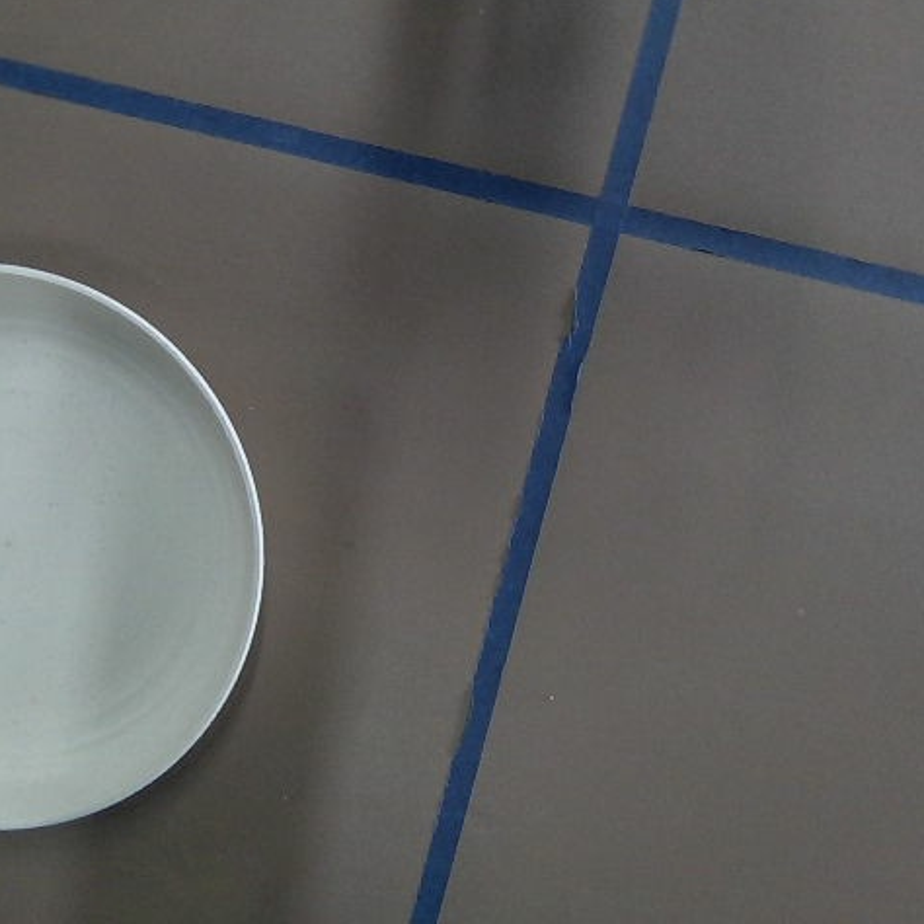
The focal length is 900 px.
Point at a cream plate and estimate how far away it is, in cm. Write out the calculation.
Position in the image: (22, 529)
Edges: (20, 268), (20, 827)
Apparent size = 827 - 268 = 559 px
Actual size ≈ 20.5 cm
Distance = focal length × actual size / apparent size = 900 × 20.5 / 559 = 33.0 cm
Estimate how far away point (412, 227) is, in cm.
32.6
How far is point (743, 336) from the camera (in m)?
0.321
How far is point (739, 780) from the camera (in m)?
0.334
